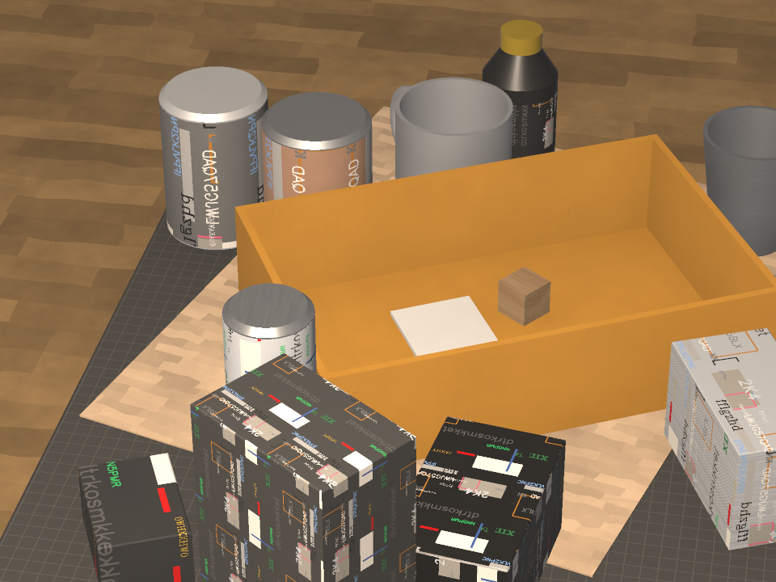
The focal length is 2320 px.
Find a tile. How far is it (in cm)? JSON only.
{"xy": [442, 326], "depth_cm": 152.9}
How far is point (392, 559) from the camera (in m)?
1.195
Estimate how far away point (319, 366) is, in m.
1.375
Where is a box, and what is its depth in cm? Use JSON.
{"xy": [487, 504], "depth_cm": 128.2}
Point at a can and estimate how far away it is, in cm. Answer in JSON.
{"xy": [211, 153], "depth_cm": 156.4}
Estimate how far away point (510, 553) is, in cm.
124.8
